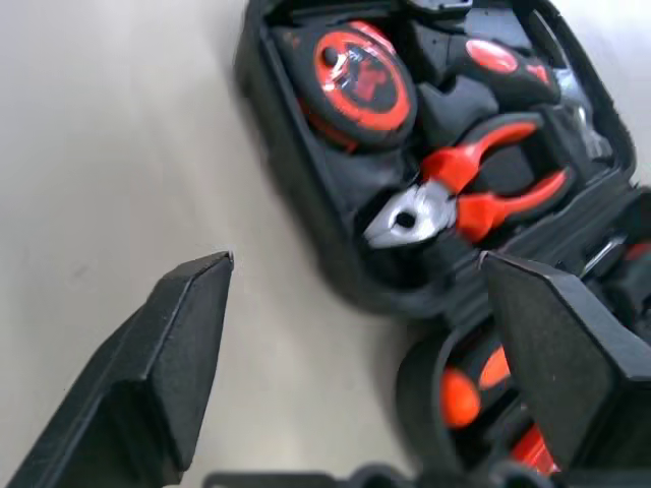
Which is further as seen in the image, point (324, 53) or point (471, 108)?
point (471, 108)

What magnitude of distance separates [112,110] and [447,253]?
13.5cm

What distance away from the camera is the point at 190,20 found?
160 mm

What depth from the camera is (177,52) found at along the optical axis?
154 millimetres

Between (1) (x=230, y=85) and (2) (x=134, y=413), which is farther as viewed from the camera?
(1) (x=230, y=85)

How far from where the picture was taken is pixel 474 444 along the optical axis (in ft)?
0.50

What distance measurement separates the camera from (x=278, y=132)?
152 mm

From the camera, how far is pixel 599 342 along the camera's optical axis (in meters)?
0.06

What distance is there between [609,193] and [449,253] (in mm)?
132

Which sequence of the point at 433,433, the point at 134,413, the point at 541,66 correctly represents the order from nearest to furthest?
1. the point at 134,413
2. the point at 433,433
3. the point at 541,66

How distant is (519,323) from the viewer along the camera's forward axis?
0.09 m

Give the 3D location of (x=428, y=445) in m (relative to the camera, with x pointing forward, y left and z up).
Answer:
(0.142, -0.037, -0.073)

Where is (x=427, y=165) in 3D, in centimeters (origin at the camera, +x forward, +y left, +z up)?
(18.1, -4.6, 3.5)

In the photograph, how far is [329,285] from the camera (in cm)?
15.3

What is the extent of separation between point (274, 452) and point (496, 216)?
0.14m

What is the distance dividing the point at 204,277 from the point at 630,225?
0.829 feet

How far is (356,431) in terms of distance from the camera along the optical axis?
0.14 metres

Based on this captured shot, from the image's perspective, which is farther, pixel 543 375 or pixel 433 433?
pixel 433 433

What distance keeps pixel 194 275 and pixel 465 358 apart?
0.374ft

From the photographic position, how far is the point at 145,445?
63 mm

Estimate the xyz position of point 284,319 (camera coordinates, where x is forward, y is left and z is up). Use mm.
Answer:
(141, 15, -27)

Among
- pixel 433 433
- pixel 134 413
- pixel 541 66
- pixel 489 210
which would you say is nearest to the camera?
pixel 134 413

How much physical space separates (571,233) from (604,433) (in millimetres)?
168
